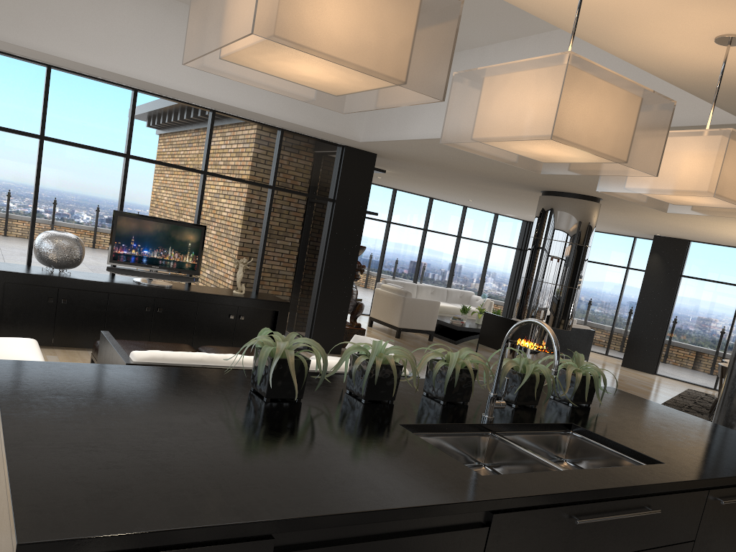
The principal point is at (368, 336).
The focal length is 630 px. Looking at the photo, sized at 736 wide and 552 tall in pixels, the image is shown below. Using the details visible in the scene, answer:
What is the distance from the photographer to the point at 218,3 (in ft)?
5.16

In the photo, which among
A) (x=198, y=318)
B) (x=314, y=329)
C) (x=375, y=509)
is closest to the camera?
(x=375, y=509)

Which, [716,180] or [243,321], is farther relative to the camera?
[243,321]

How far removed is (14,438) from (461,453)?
145 centimetres

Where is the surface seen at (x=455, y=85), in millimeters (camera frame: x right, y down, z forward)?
(314, -904, 2285)

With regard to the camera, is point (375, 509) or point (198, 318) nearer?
point (375, 509)

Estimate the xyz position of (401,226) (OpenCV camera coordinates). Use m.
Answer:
(0.72, -2.37, 13.69)

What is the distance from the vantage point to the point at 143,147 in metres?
6.95

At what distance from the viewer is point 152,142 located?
6.99 metres

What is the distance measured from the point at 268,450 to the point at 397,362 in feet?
2.81

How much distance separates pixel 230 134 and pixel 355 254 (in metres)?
2.22

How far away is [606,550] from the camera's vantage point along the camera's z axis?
6.38ft

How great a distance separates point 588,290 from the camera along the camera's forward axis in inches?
582

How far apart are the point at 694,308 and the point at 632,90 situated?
11.8 m

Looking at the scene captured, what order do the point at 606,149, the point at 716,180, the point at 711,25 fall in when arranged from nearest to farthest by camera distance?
the point at 606,149, the point at 716,180, the point at 711,25

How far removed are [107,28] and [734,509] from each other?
20.7 feet

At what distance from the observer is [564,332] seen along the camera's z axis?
36.6 ft

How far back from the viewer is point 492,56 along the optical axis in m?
5.73

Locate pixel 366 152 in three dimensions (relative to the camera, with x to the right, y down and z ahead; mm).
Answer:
(-14, -2409, 8273)

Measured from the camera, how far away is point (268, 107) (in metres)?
6.91

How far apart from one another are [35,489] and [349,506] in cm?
64

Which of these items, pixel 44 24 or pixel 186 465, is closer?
pixel 186 465

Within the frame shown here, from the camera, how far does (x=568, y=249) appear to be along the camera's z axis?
867 cm
